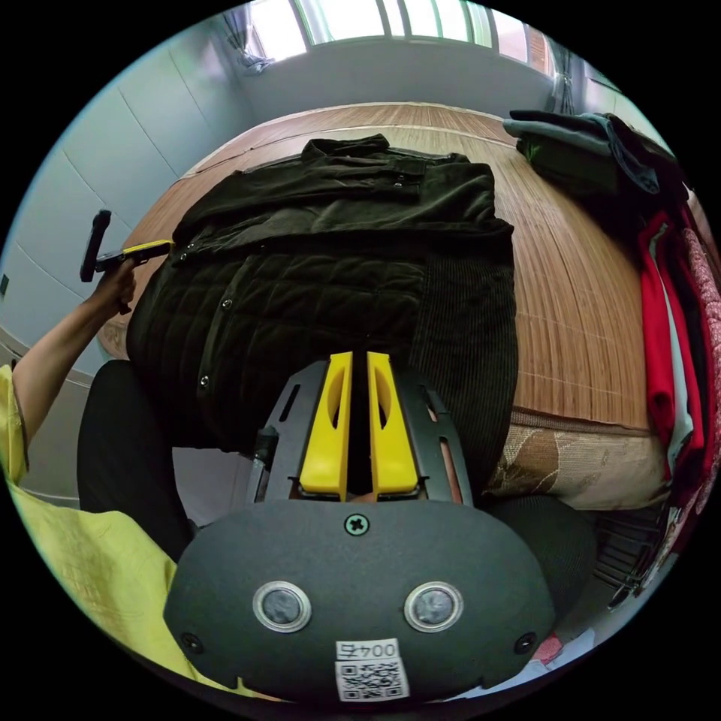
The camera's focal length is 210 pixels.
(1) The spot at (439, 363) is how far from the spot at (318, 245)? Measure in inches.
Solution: 7.9 in
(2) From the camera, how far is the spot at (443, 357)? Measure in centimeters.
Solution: 17.3 cm
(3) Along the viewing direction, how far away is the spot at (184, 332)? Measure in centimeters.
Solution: 23.3 cm
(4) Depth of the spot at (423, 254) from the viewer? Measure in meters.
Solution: 0.211 m
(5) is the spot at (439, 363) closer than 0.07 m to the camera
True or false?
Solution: False
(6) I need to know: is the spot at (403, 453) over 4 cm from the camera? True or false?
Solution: True
